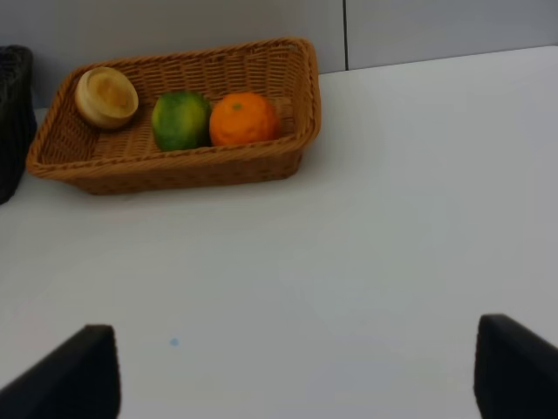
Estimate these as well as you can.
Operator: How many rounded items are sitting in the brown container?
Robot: There are three rounded items in it.
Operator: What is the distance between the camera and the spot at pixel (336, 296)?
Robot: The spot at pixel (336, 296) sits 449 millimeters from the camera.
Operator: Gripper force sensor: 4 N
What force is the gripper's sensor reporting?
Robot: The gripper's force sensor reports 4 N.
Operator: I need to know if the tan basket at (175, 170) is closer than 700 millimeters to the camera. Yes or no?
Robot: Yes
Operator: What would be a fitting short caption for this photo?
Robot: Wicker basket on a white table
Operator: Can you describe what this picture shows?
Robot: A brown woven basket holding green, orange and cream-coloured rounded items sits toward the back of a white surface, with dark gripper fingers in the lower corners.
